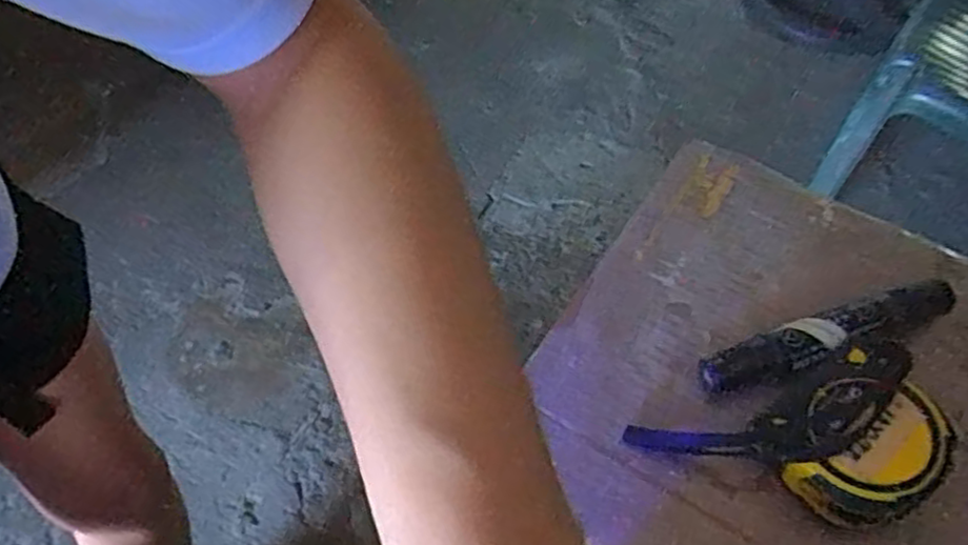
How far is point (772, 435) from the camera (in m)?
0.309
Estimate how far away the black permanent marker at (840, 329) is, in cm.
34.9
